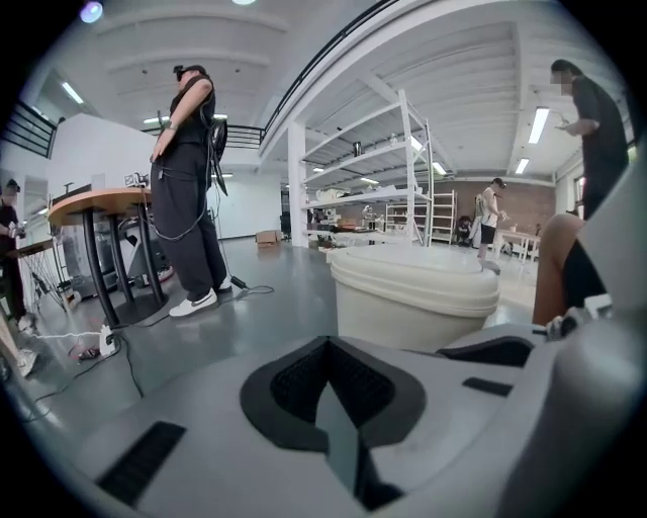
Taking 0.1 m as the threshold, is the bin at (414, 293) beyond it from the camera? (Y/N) Y.
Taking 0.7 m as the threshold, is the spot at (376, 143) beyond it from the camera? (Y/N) Y.
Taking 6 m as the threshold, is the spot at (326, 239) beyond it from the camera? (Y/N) N.
